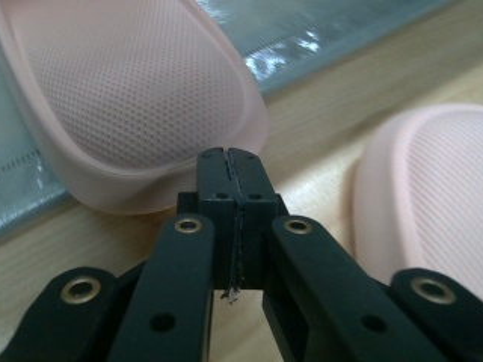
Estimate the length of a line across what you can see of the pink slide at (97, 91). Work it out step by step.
Real size ≈ 8.8 cm
Edges: (30, 128), (218, 27)
Apparent size = √((218 - 30)² + (128 - 27)²) = 213 px
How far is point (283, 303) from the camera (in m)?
0.075
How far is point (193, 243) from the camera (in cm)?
7.0
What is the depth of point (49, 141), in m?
0.122
